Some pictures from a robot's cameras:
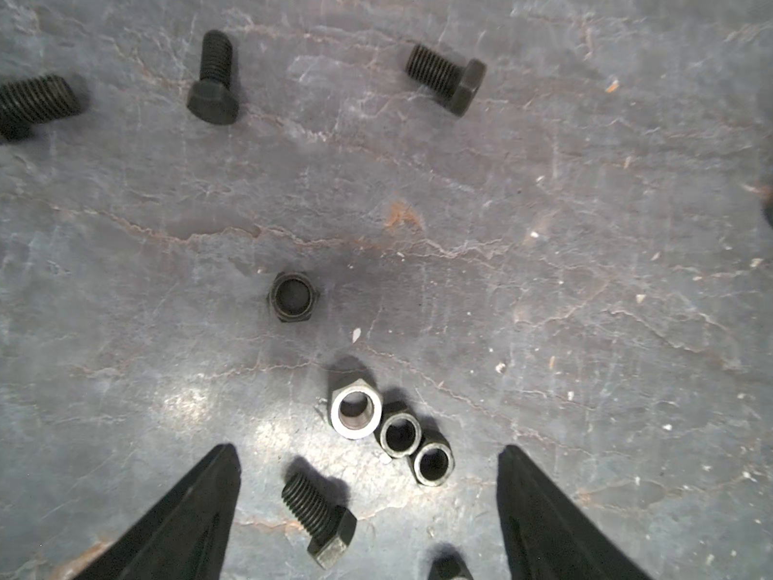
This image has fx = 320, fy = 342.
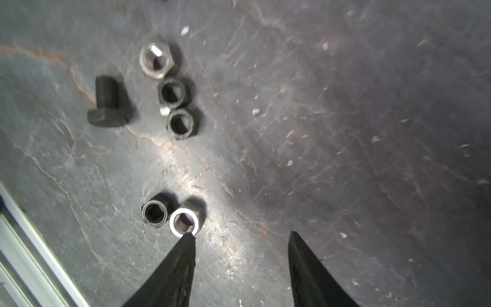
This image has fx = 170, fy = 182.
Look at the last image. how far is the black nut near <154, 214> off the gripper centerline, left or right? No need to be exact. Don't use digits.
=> Seven centimetres left.
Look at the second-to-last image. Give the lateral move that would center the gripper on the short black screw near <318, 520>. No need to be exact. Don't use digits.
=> Two centimetres left.
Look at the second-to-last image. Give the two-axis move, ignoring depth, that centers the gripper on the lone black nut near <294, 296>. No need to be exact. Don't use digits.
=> Three centimetres left, one centimetre up.
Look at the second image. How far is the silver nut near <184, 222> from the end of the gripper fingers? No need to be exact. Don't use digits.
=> Seven centimetres.
